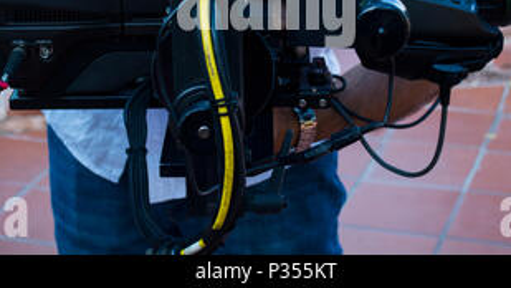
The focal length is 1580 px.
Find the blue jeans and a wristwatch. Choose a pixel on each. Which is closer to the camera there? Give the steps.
Blue jeans: pixel (253, 234), depth ≈ 215.6 cm
Wristwatch: pixel (306, 128), depth ≈ 174.6 cm
Compare the depths: 174.6 < 215.6
Closer: wristwatch
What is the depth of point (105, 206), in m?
2.143
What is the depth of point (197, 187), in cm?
150.5
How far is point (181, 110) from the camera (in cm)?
143.4
